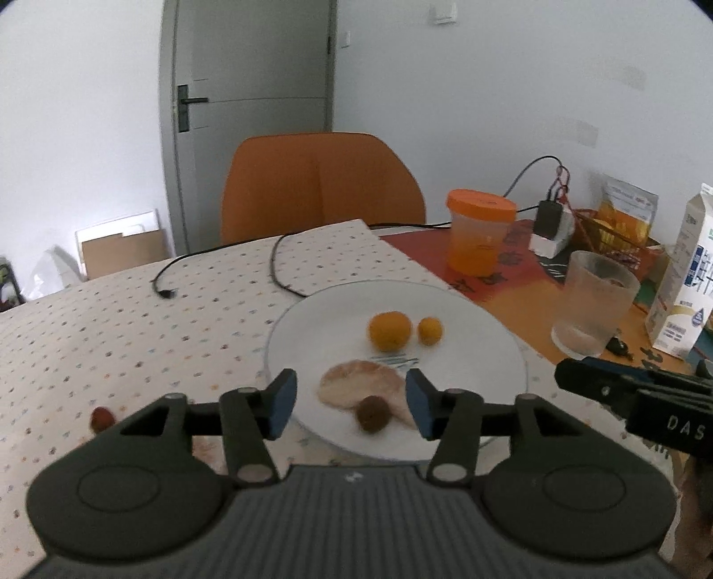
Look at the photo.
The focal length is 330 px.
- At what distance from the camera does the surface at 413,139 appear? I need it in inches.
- 44.5 in.
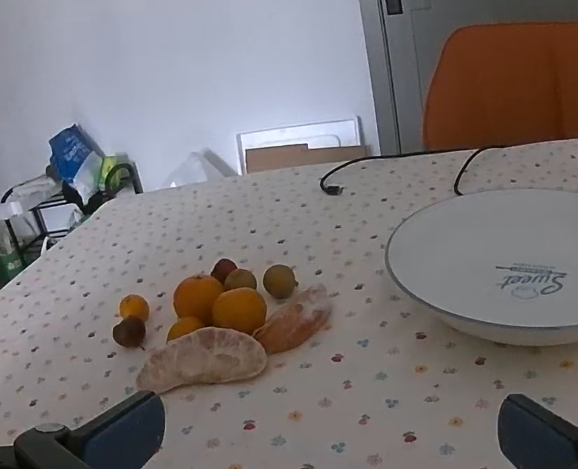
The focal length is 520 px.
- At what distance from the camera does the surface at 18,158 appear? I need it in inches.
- 86.5 in.
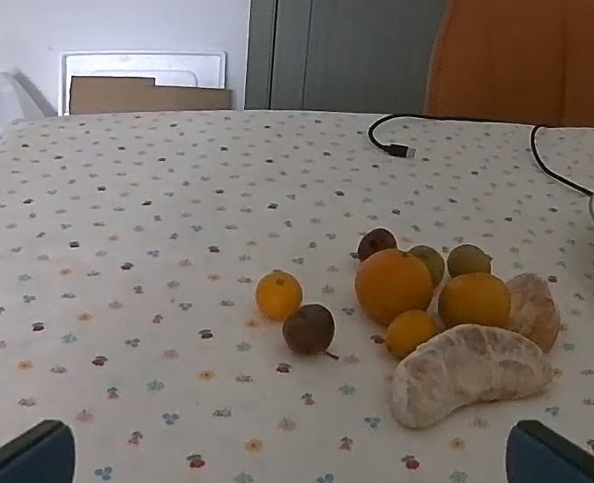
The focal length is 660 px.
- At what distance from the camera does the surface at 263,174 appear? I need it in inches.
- 20.5 in.
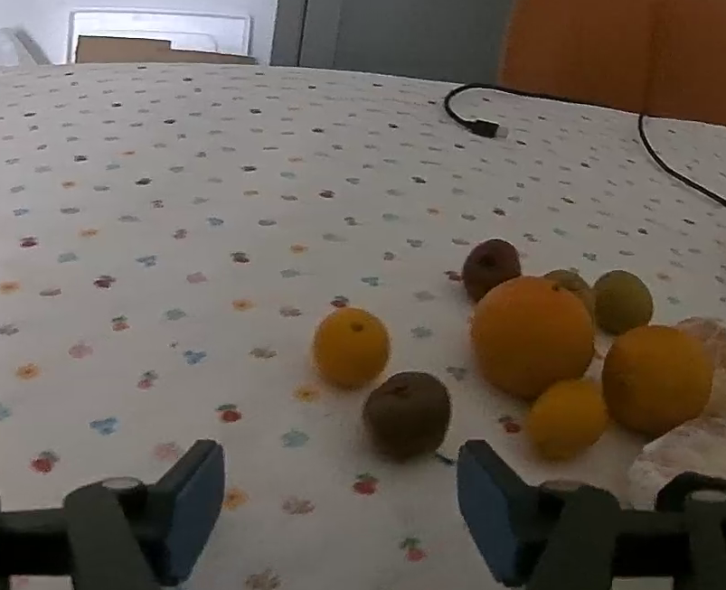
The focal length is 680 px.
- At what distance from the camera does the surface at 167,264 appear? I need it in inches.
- 10.2 in.
